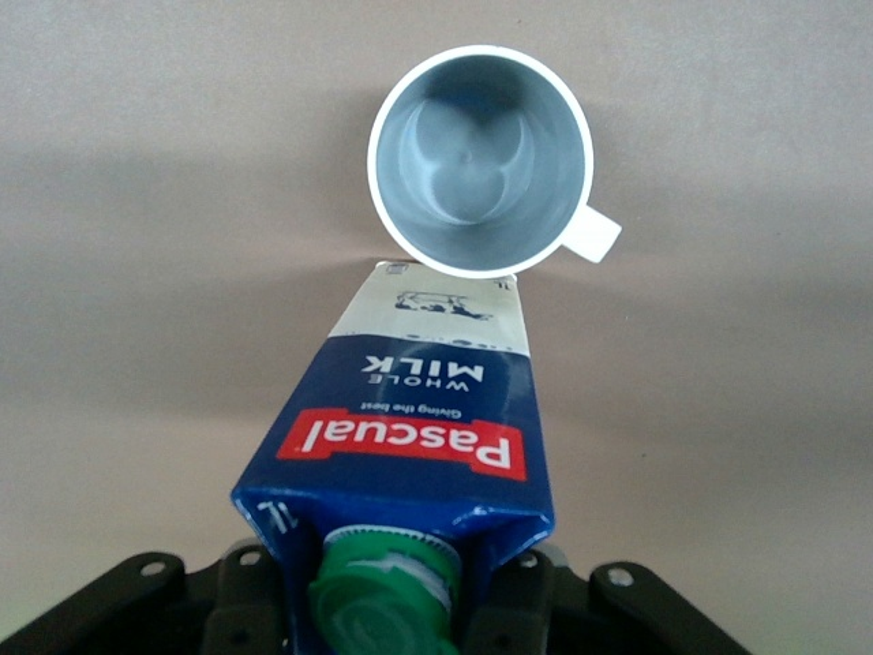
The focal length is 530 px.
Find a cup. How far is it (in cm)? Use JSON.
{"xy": [480, 156], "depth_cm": 27.2}
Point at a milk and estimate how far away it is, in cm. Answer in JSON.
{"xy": [409, 411], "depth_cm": 13.6}
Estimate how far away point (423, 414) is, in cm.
13.6
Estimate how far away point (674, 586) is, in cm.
37.8
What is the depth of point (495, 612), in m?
0.091
